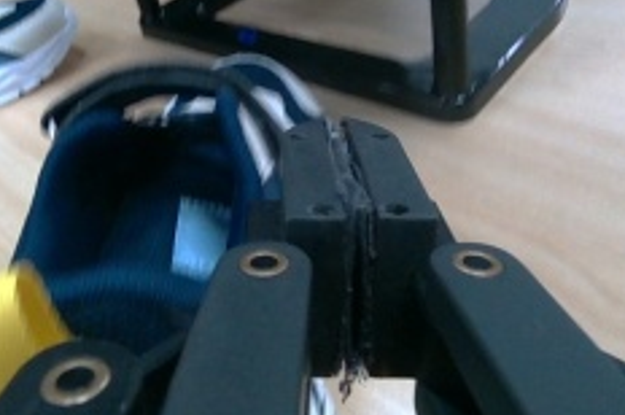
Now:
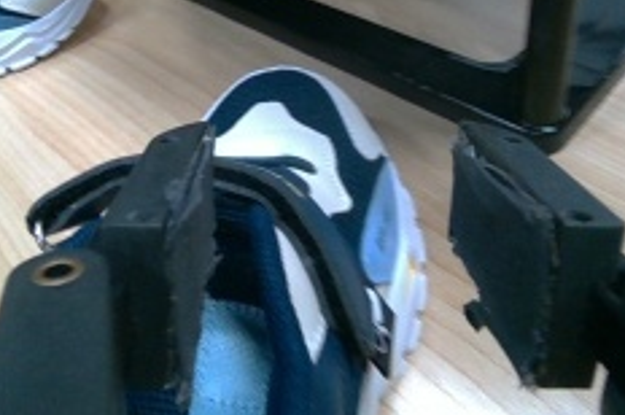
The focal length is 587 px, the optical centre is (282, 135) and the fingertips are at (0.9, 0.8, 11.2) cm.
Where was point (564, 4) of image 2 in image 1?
out of view
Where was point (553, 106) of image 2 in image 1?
[464, 83]
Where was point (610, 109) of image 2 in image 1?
[511, 86]
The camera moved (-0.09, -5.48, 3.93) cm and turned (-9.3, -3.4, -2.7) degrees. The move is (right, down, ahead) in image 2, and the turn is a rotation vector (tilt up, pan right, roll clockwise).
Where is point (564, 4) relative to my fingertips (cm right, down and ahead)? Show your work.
Match in image 1: out of view, so can't triangulate
Estimated depth ≈ 19.2 cm
Right of the camera = (x − centre x) × depth / focal length = (564 − 282) × 19.2 / 587 = 9.2 cm
Down from the camera = (y − centre y) × depth / focal length = (4 − 135) × 19.2 / 587 = -4.3 cm
Offset = (right, down, depth) − fingertips = (9.2, -4.3, 19.2) − (0.9, 0.8, 11.2) = (8.3, -5.1, 8.0) cm
Is that point where the fingertips would close? no
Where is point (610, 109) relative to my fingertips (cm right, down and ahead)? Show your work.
Match in image 1: (511, 86)
Lens distortion: small
Corrected for the turn = (511, 86) rotated by (9.3, 3.4, 2.7) degrees = (563, -2)
Disparity in y = -2 − 109 = -111 px
Pixels from centre = -2 − 135 = -137 px
Depth = (focal length × move down − pixels from centre × move ahead) / disparity = (587 × (-5.48) − (-137) × 3.93) / (-111) = (-3216.76 − (-538.41)) / (-111) = -2678.35 / (-111) = 24.1 cm
Right of the camera = (x − centre x) × depth / focal length = (610 − 282) × 24.1 / 587 = 13.5 cm
Down from the camera = (y − centre y) × depth / focal length = (109 − 135) × 24.1 / 587 = -1.1 cm
Offset = (right, down, depth) − fingertips = (13.5, -1.1, 24.1) − (0.9, 0.8, 11.2) = (12.6, -1.9, 12.9) cm
Is that point where the fingertips would close? no
